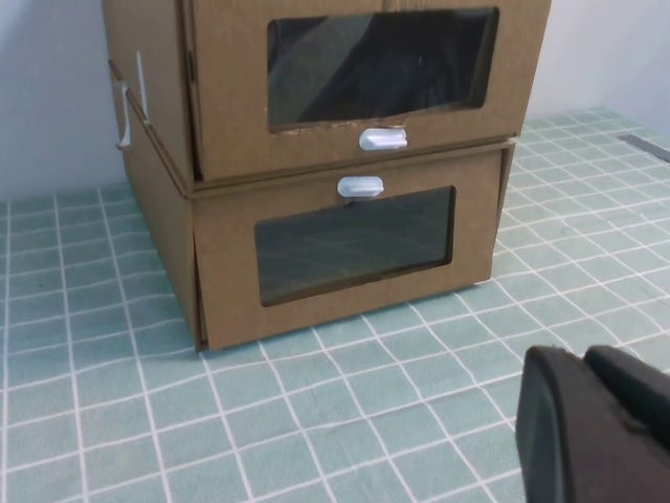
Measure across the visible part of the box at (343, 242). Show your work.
Real size ≈ 33.4 cm
Opposite edges: (142, 212), (490, 265)
Size in the image = √((490 - 142)² + (265 - 212)²) = 352 px
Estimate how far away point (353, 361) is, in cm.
49.4
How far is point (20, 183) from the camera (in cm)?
70.1
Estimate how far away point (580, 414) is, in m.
0.088
